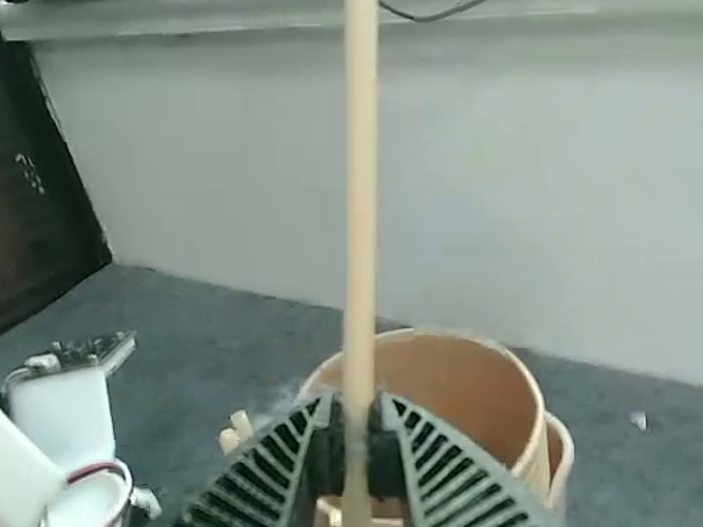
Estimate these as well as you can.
Prompt: hey which is further back, the point at (338, 417) or the point at (76, 249)
Response: The point at (76, 249).

Prompt: 30 inches — is the point at (387, 239) closer than that to the camera?
Response: Yes.

Prompt: Tell me how far into the scene the point at (520, 152) sits, measured from the camera. (Unit: inches)
Response: Approximately 15.9 inches.

Prompt: Please identify which of the point at (434, 225) and the point at (606, 69) is nearest the camera.
Response: The point at (606, 69).

